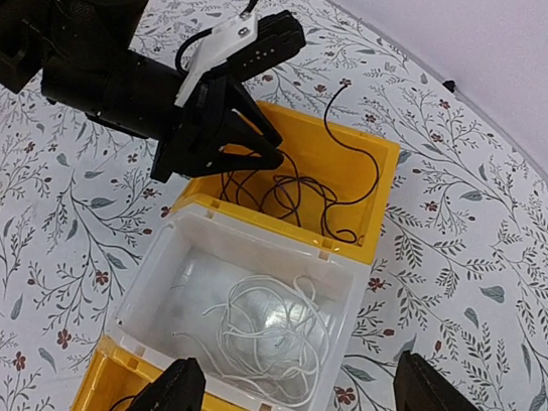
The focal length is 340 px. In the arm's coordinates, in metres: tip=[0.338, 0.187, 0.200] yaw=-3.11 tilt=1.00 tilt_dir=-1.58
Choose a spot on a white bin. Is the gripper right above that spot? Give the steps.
White bin: pixel (160, 272)
Spot straight below the gripper: (284, 386)
Error right in the picture ≈ -0.104 m
Error up in the picture ≈ 0.090 m
Picture right, in the arm's axes = (cos(yaw), sin(yaw)) = (cos(-3.11), sin(-3.11)) = (-1.000, -0.032)
Picture up, in the arm's axes = (-sin(yaw), cos(yaw)) = (0.032, -1.000)
Move = error right · picture right + error up · picture up = -0.104 · (-1.000, -0.032) + 0.090 · (0.032, -1.000) = (0.107, -0.087) m
Target = tip + move = (0.338, 0.187) + (0.107, -0.087) = (0.445, 0.100) m
Length of the move = √(0.107² + (-0.087)²) = 0.138 m
Lined up (within 0.02 m)? 0.138 ≥ 0.02, so no
